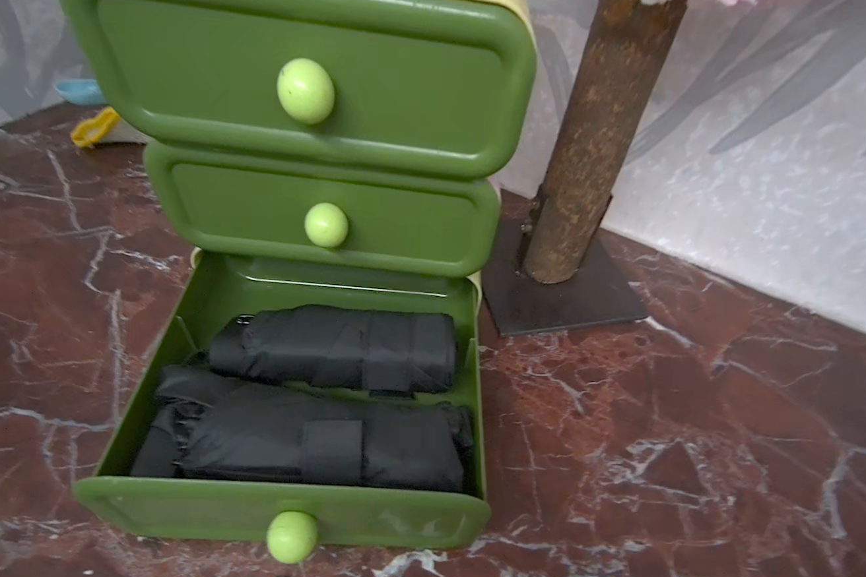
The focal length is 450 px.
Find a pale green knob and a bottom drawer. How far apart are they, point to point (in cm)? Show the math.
Pale green knob: pixel (293, 537), depth ≈ 21.6 cm
Bottom drawer: pixel (377, 517), depth ≈ 22.5 cm
Difference across the image ≈ 4.0 cm
Depth difference = 22.5 - 21.6 = 0.9 cm
Total distance = √(difference across the image² + depth difference²) = √(4.0² + 0.9²) = 4.1 cm
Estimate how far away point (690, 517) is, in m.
0.296
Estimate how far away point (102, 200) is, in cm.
42.1
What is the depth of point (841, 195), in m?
0.409
